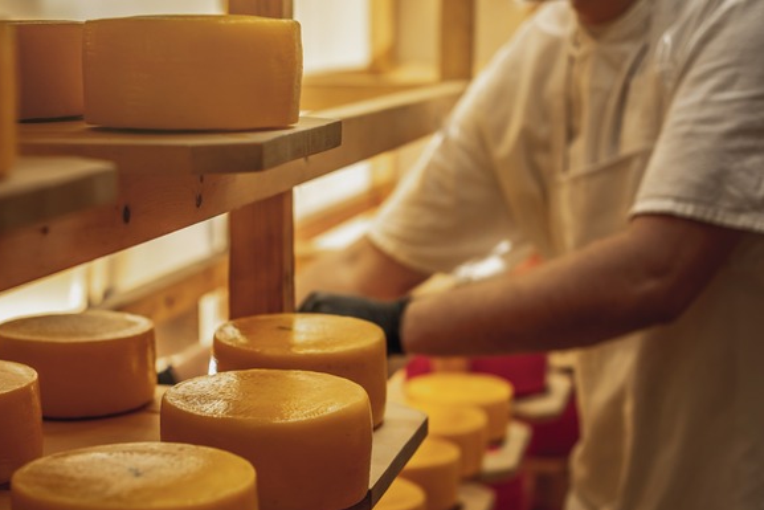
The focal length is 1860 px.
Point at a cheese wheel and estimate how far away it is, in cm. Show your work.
Pixel: (192, 73)
Opposite edges: (84, 70), (301, 73)
Size in pixels = √((301 - 84)² + (73 - 70)²) = 217 px
Actual size ≈ 21.0 cm
Depth = focal length × actual size / size in pixels = 1860 × 21.0 / 217 = 180.0 cm
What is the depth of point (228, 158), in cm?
171.3
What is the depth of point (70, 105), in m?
1.963
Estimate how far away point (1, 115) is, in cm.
149.1
